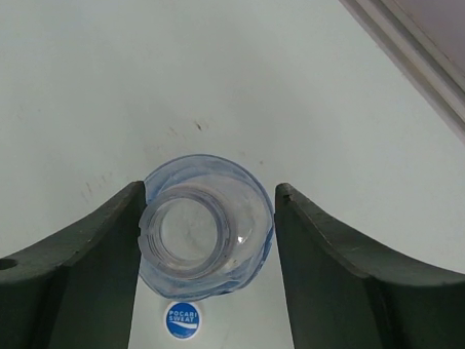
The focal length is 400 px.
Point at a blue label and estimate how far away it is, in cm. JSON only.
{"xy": [182, 318], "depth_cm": 29.1}
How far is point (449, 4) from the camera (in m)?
0.351
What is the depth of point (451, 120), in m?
0.340
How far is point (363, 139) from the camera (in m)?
0.331
